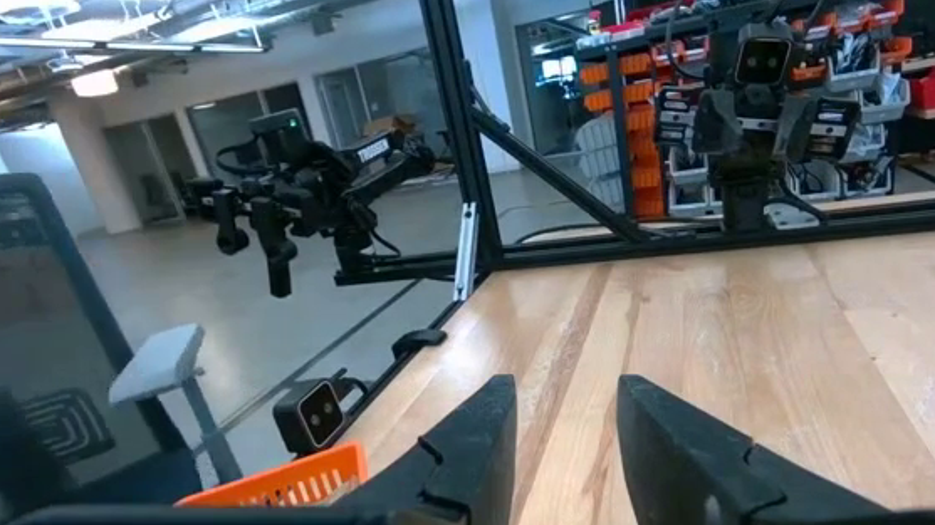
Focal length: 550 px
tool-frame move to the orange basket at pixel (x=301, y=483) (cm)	left 13.9, down 16.0, forward 17.3
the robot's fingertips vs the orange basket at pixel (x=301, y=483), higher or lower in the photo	higher
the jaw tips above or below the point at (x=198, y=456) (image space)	above
